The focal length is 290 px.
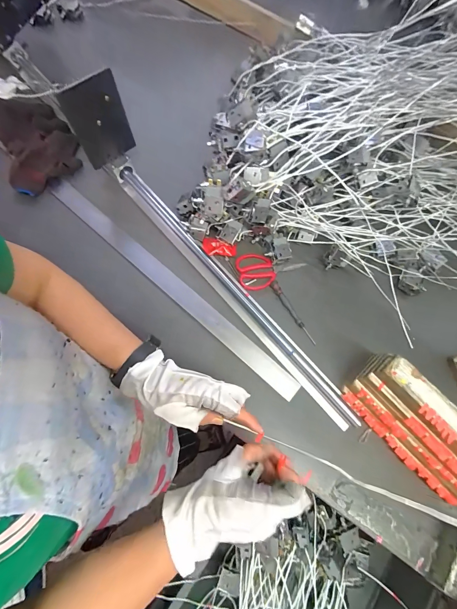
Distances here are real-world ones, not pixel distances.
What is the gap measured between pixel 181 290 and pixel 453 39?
2.136 feet

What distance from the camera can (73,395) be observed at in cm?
28.7

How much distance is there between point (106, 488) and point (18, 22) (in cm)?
96.6

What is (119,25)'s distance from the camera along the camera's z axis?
820 millimetres

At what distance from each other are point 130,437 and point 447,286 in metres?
0.601

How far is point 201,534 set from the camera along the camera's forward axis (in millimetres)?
277

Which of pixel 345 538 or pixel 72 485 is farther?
pixel 345 538

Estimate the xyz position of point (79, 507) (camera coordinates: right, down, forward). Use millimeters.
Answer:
(-129, 177, 253)

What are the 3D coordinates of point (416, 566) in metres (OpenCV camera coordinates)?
(0.288, 0.399, 0.429)

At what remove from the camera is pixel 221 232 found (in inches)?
22.69

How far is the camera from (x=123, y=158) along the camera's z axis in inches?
24.13

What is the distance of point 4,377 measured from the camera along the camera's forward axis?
0.220m

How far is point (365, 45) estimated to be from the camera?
0.582 metres

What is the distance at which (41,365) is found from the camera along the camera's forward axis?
24.9 centimetres

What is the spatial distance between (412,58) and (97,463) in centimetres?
80.2

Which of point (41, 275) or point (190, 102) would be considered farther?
point (190, 102)

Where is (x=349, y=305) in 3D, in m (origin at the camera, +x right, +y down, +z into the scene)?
(0.246, 0.003, 0.586)

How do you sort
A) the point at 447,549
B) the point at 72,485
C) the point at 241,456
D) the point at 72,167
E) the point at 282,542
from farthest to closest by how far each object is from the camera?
the point at 72,167, the point at 282,542, the point at 447,549, the point at 241,456, the point at 72,485

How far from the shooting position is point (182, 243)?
596mm

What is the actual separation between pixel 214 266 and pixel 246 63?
0.459 m

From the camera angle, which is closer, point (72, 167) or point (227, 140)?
point (227, 140)

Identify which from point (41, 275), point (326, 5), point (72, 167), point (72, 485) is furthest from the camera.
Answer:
point (326, 5)

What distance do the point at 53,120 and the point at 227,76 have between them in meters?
0.407
